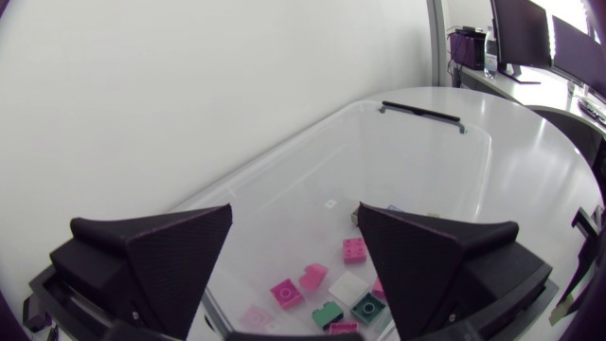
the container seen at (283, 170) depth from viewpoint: 22 centimetres.
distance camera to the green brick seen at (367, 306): 19 centimetres.
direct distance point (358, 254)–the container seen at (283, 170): 16 centimetres.
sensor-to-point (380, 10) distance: 70 centimetres.
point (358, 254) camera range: 26 centimetres.
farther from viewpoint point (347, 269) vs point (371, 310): Point (347, 269).
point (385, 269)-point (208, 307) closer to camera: Point (385, 269).
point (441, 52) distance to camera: 65 centimetres.
